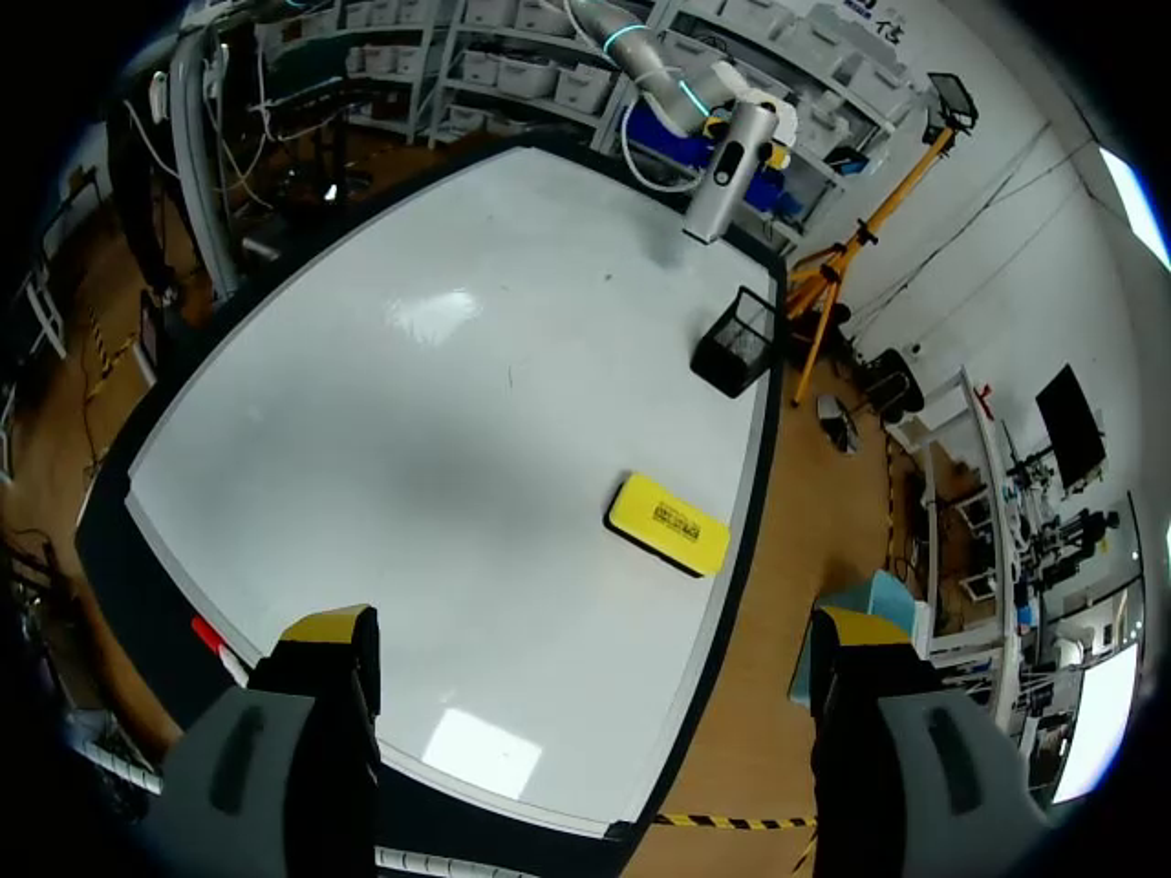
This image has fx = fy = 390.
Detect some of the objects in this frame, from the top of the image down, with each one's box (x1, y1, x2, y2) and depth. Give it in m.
1. yellow tripod: [785, 73, 977, 406]; 1.545 m
2. black mesh pen holder: [690, 285, 778, 399]; 0.380 m
3. yellow whiteboard eraser: [606, 474, 730, 576]; 0.309 m

